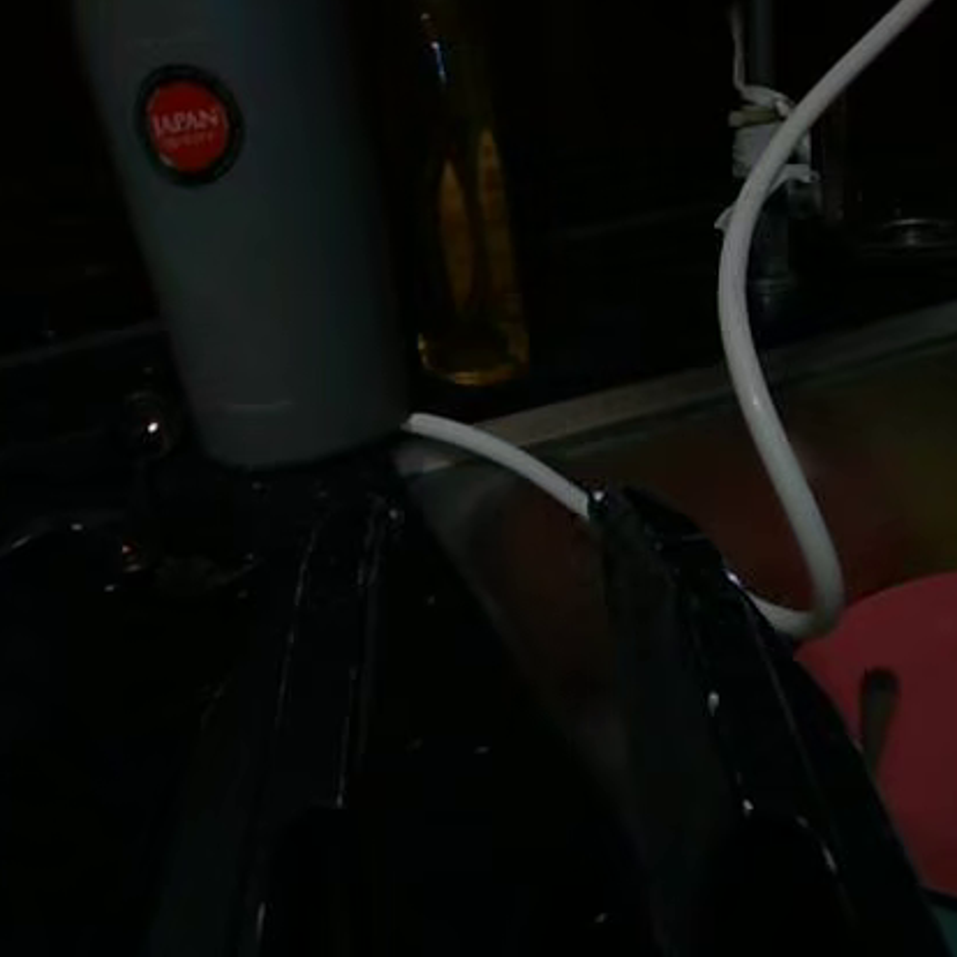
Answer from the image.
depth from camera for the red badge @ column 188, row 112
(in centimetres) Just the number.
38.5
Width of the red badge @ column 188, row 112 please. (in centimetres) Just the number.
4.2
